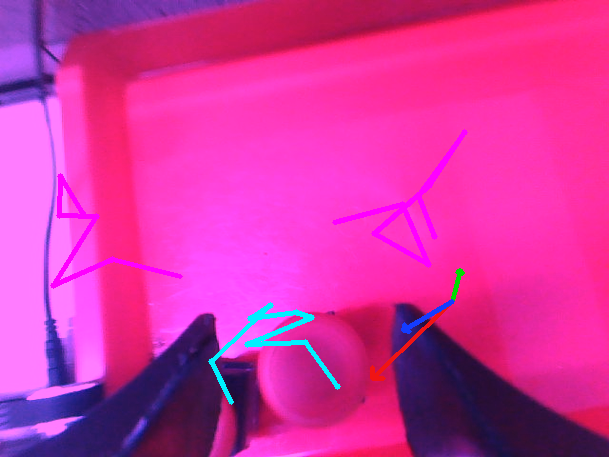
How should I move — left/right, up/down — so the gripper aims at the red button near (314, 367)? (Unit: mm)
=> Right by 1 mm and down by 33 mm.
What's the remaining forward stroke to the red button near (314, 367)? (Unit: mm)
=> 34 mm.
